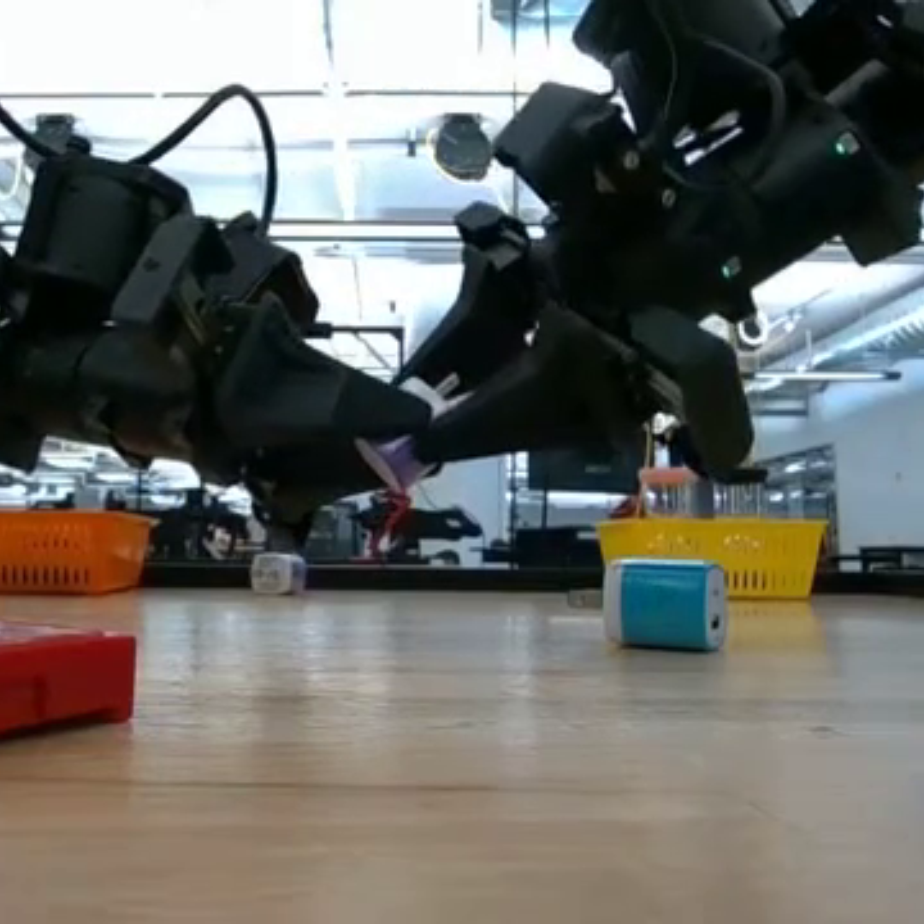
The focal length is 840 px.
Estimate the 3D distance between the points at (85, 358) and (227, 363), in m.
0.088
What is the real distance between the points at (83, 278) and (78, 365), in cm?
4.4
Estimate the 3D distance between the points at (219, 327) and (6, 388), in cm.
12.4
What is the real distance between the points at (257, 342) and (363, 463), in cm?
6.9
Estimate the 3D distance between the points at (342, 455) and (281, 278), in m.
0.089
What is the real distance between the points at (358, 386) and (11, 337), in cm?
17.3
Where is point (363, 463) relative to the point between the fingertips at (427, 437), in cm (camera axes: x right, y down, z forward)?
-2.6, 1.0, 2.1
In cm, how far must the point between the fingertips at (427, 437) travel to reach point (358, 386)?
3.5
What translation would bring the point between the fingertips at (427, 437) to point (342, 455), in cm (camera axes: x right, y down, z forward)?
-3.5, 0.7, 2.8
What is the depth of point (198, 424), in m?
0.351
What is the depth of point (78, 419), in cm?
36.9
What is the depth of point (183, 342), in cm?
31.8
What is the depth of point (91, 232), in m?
0.382
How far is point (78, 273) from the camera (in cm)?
38.0
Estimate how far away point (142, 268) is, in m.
0.285
